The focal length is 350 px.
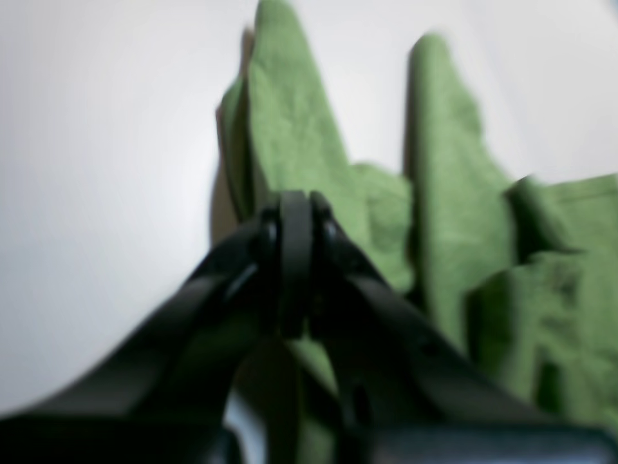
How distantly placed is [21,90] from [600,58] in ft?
1.571

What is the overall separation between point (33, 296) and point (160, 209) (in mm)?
59

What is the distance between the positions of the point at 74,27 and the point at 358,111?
0.502 feet

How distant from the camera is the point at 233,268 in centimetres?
8.4

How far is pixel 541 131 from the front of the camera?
0.286m

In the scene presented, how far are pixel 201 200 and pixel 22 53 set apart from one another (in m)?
0.100

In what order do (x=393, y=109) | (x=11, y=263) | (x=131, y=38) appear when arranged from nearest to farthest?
(x=11, y=263) → (x=131, y=38) → (x=393, y=109)

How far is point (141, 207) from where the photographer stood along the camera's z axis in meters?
0.151

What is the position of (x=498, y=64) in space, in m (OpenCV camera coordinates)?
(0.149, -0.133, 0.287)

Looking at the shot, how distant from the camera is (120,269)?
14.2cm

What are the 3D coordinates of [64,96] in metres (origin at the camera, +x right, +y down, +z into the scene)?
(-0.109, -0.060, 0.149)

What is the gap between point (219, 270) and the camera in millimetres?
84

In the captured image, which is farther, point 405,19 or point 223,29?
point 405,19

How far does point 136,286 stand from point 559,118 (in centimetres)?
34.1

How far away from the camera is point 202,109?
0.572ft

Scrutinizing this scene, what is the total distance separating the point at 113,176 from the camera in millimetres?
150

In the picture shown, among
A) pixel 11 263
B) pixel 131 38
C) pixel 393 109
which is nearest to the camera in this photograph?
pixel 11 263

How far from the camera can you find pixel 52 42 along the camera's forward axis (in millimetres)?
152

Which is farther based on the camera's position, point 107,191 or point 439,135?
point 439,135

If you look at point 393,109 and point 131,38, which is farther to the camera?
point 393,109

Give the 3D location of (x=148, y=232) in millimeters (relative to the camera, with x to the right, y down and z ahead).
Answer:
(-71, 0, 150)

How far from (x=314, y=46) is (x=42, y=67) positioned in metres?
0.144

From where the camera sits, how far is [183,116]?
0.555ft
